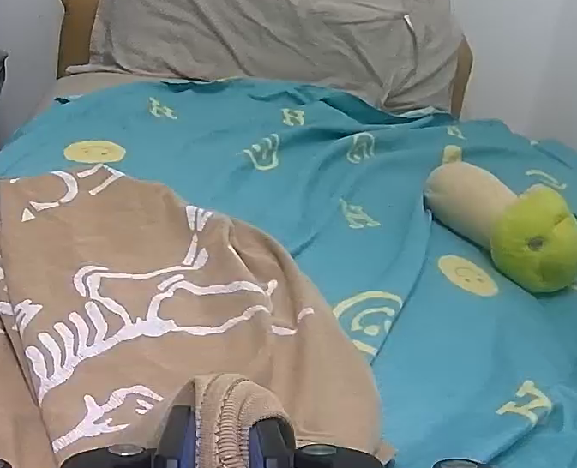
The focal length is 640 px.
distance from the surface at x=62, y=133 to the grey pillow near x=275, y=15: 0.503 meters
tan T-shirt (x, y): x=129, y=305
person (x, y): can't see any person
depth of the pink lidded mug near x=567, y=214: pink lidded mug not found
